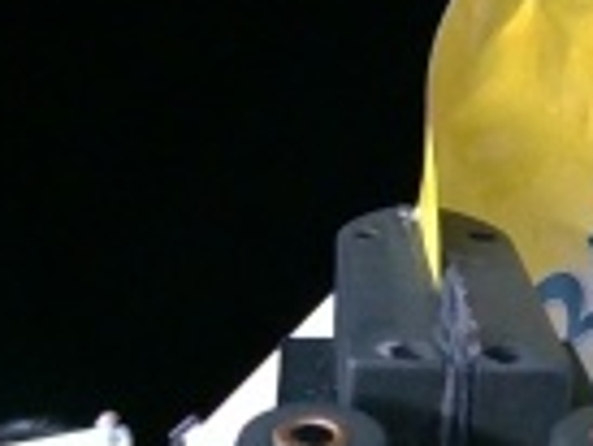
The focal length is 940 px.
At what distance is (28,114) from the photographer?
3.382 ft

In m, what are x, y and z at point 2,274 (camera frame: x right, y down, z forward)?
(-0.339, 0.060, 1.096)

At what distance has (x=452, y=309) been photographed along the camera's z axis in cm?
8.8

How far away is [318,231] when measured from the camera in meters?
1.24

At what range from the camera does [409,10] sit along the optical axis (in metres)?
1.16

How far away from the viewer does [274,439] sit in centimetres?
7.1

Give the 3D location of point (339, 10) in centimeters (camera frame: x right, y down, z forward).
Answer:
(5.3, -25.4, 112.1)

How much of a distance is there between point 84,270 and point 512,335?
3.549 ft

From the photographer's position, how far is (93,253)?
3.691 feet

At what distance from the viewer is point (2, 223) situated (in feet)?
3.51

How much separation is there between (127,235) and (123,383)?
8.07 inches

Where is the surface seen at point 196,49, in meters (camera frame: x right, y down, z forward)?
(-0.112, -0.197, 1.071)

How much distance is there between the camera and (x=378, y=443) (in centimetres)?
7.0

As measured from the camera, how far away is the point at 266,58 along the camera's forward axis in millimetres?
1108

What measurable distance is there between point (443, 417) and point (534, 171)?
71 millimetres
